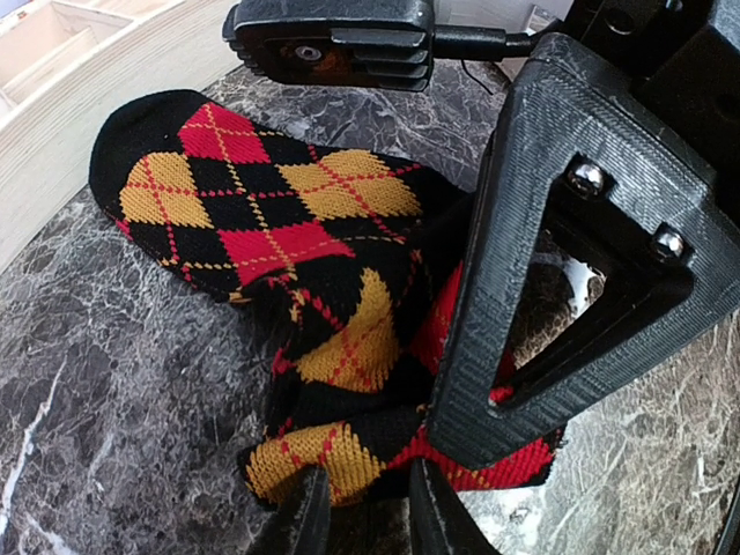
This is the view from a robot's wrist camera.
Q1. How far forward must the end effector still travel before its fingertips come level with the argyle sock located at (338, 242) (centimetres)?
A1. 5.8 centimetres

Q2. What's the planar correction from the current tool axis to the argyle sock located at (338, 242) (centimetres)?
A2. 1.0 centimetres left, 4.6 centimetres up

